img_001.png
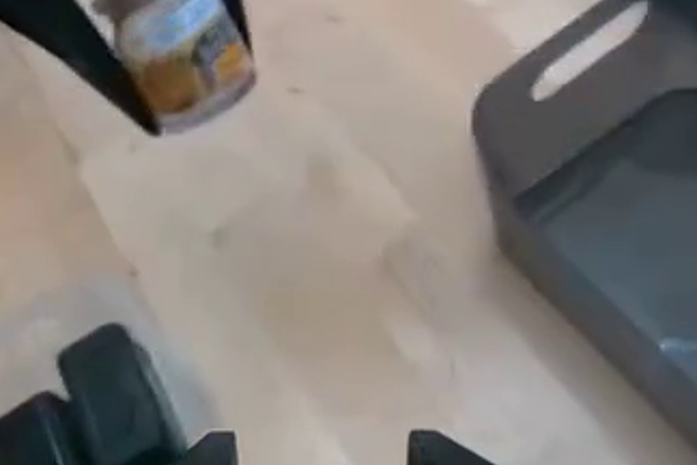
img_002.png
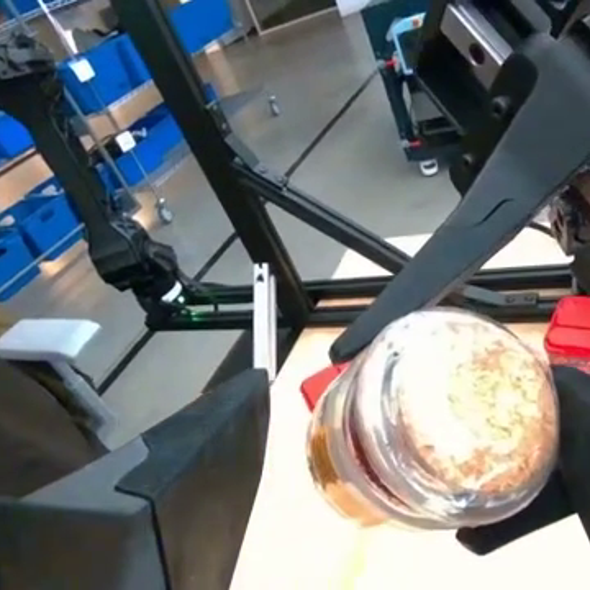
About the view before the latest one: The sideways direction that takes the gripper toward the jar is left.
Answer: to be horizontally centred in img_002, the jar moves left.
